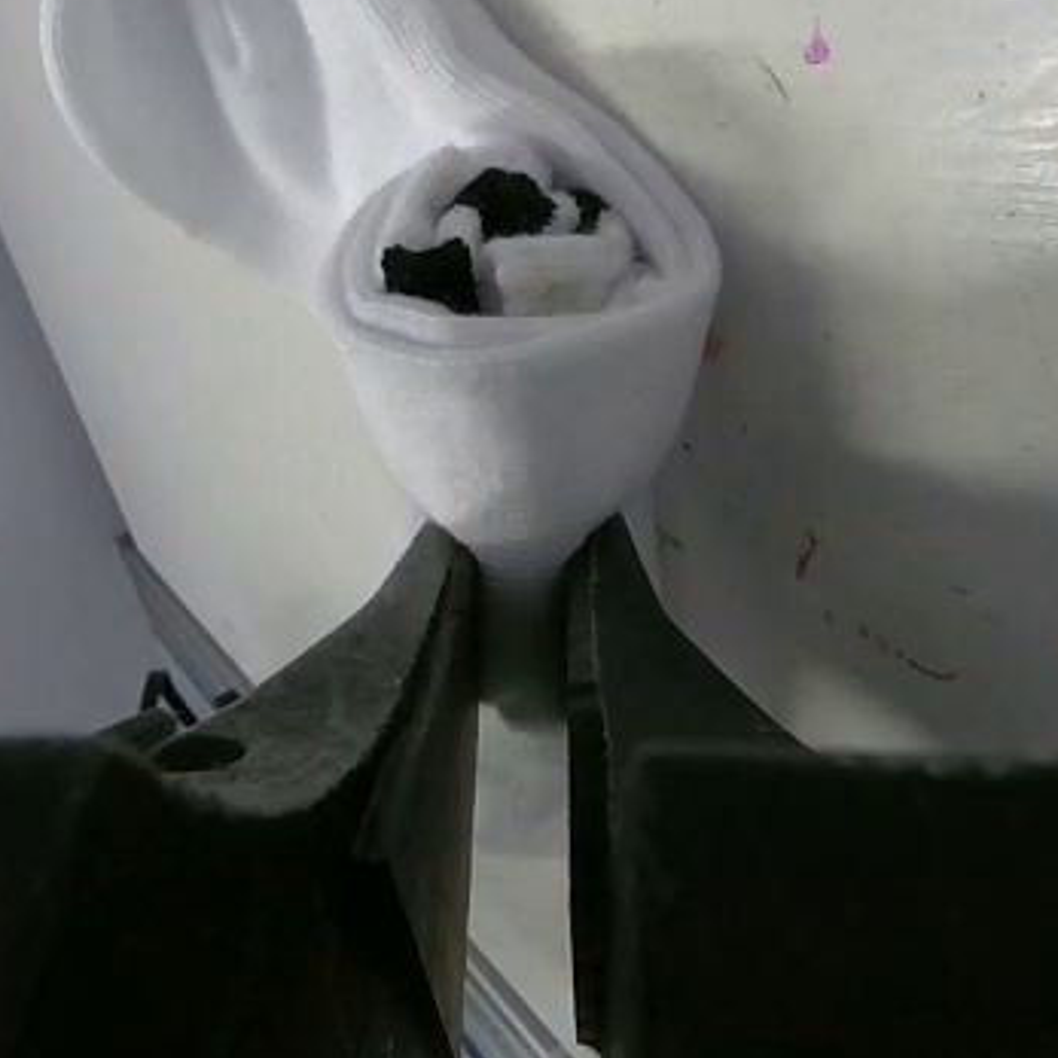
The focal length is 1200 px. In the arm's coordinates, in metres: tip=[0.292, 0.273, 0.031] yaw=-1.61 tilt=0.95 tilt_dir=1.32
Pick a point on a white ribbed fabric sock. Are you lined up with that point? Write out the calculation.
White ribbed fabric sock: at (263, 53)
Where the gripper would land, going straight down: (670, 461)
Offset right in the picture ≈ -0.071 m
Offset up in the picture ≈ 0.035 m
Picture right, in the arm's axes = (cos(yaw), sin(yaw)) = (cos(-1.61), sin(-1.61)) = (-0.039, -0.999)
Picture up, in the arm's axes = (-sin(yaw), cos(yaw)) = (0.999, -0.039)
Move = offset right × picture right + offset up × picture up = -0.071 × (-0.039, -0.999) + 0.035 × (0.999, -0.039) = (0.038, 0.070) m
Goal = tip + move = (0.292, 0.273) + (0.038, 0.070) = (0.330, 0.343) m
Length of the move = √(0.038² + 0.070²) = 0.080 m
Lined up (within 0.02 m)? 0.080 ≥ 0.02, so no
